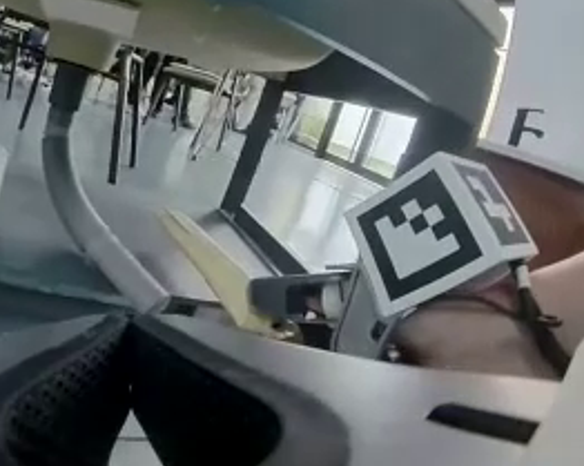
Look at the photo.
1. Kindly provide the distance between point column 362, row 18 and point column 21, row 139. I need it in cm. Just the number.
108.6
2. Work out how much farther point column 110, row 168 lies from the camera than point column 50, row 259 does. I need it in cm. Just the number.
42.4
3. Along the viewing direction, how far away is point column 199, row 81 (cm)? Just the number.
191.1
4. Say the depth of point column 83, row 239. I need it in cm. Just the number.
27.5
5. Find the depth of point column 21, row 139. I need it in cm. Just the number.
80.7
6. How far is point column 50, row 259 located from point column 226, row 21 (cm)? Just the number.
26.9
7. distance from camera to point column 226, row 21 (cm)? Just the number.
23.3
